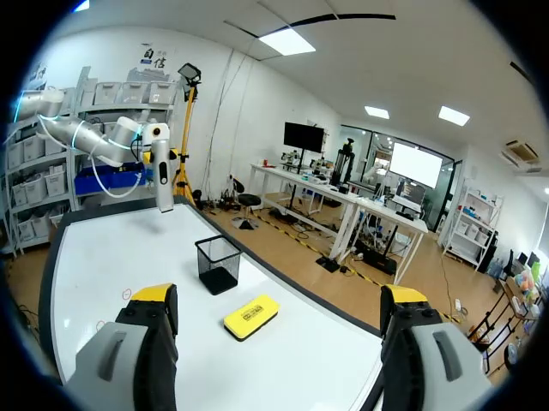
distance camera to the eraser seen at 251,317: 282 mm
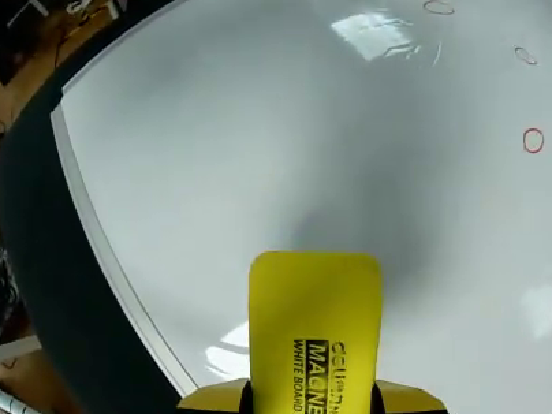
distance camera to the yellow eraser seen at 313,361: 83 mm
